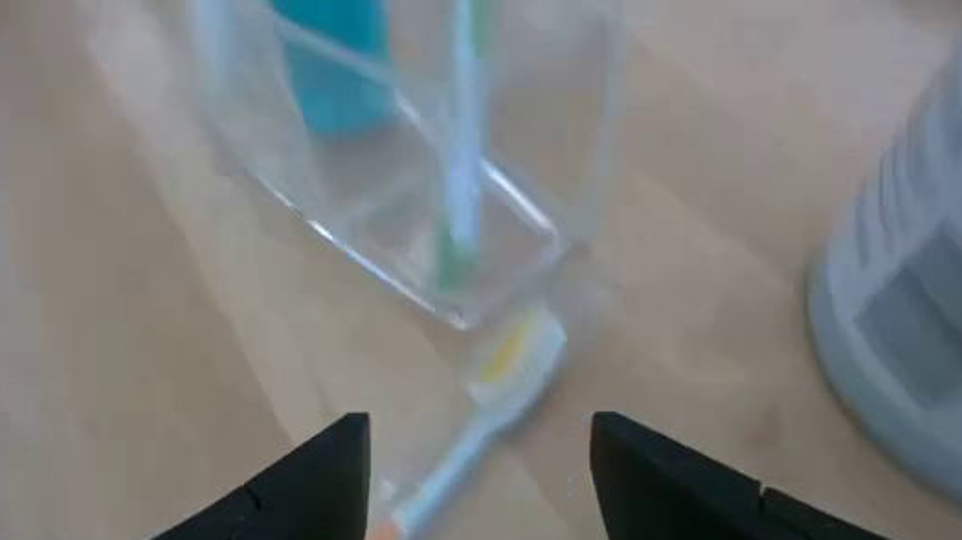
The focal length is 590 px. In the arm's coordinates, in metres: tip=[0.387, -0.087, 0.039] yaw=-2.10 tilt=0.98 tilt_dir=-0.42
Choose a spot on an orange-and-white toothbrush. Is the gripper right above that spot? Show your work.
Orange-and-white toothbrush: at (458, 450)
Spot straight below the gripper: (493, 504)
Gap right in the picture ≈ -0.008 m
Gap up in the picture ≈ 0.013 m
Picture right, in the arm's axes = (cos(yaw), sin(yaw)) = (cos(-2.10), sin(-2.10)) = (-0.505, -0.863)
Picture up, in the arm's axes = (-sin(yaw), cos(yaw)) = (0.863, -0.505)
Move = gap right × picture right + gap up × picture up = -0.008 × (-0.505, -0.863) + 0.013 × (0.863, -0.505) = (0.015, 0.000) m
New position = tip + move = (0.387, -0.087) + (0.015, 0.000) = (0.402, -0.087) m
Distance to move = √(0.015² + 0.000²) = 0.015 m
Lined up (within 0.02 m)? 0.015 < 0.02, so yes
